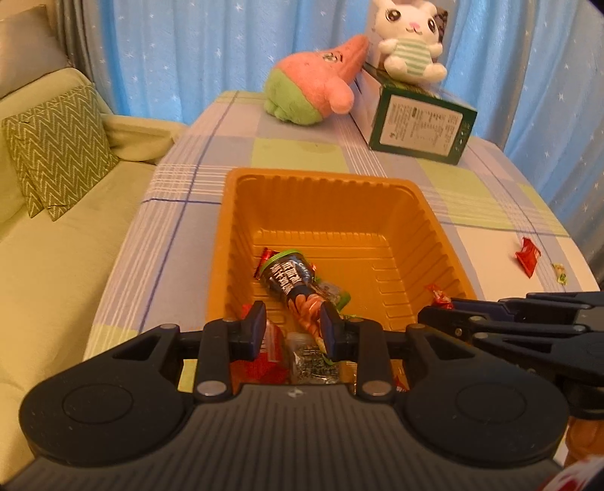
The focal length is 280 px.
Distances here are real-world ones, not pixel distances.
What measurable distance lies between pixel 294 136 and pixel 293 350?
37.6 centimetres

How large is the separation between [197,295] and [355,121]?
18.81 inches

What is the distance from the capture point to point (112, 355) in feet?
0.217

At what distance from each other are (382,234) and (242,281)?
7.17 inches

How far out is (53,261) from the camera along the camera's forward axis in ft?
1.976

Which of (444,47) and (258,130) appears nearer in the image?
(258,130)

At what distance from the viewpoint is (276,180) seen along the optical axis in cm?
28.3

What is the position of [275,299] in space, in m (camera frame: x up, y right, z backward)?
(-0.056, -0.018, -0.257)

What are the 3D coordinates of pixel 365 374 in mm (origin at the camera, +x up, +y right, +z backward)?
(-36, 19, -66)

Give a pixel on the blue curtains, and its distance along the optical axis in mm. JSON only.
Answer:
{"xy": [181, 57], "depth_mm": 808}

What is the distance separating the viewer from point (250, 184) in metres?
0.280

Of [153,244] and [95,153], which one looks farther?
[95,153]

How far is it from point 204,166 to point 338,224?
21.2 cm

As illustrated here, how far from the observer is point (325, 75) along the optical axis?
446 mm

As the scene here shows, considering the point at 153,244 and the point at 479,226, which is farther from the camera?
the point at 479,226

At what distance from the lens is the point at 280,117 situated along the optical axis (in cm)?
50.2

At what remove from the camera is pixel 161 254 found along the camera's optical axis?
276mm

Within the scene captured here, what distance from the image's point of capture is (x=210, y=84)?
86.1cm
